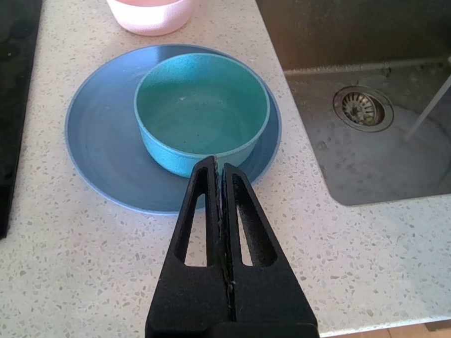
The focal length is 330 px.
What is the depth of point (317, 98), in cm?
63.3
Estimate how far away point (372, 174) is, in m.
0.57
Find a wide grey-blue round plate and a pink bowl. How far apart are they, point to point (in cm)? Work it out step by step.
Wide grey-blue round plate: pixel (115, 165), depth ~ 28.7 cm
Pink bowl: pixel (151, 18), depth ~ 37.2 cm
Difference in the image plane ~ 17.6 cm
Depth difference = 37.2 - 28.7 = 8.5 cm
Straight-line distance = sqrt(difference in the image plane**2 + depth difference**2) = sqrt(17.6**2 + 8.5**2) = 19.5 cm
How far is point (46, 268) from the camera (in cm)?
25.0
